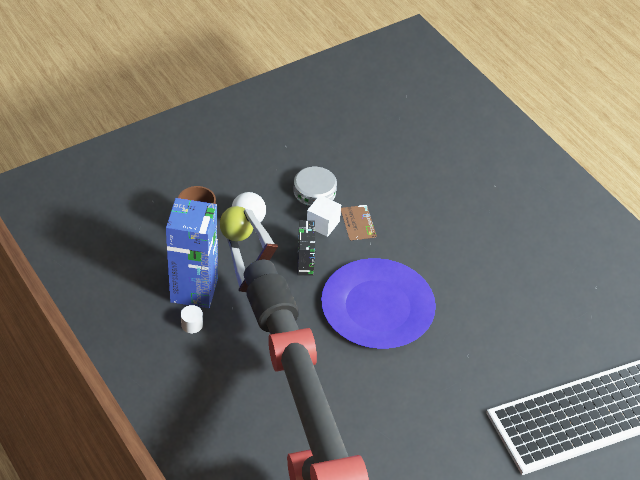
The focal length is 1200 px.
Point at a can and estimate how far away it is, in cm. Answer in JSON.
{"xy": [314, 185], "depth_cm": 236.4}
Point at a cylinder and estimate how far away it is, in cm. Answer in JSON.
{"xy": [191, 319], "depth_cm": 213.6}
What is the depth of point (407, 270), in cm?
226.2
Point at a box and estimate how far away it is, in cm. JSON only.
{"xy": [192, 252], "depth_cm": 208.2}
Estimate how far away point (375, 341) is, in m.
2.15
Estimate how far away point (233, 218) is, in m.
2.18
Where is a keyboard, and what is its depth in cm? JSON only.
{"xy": [570, 418], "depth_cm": 206.1}
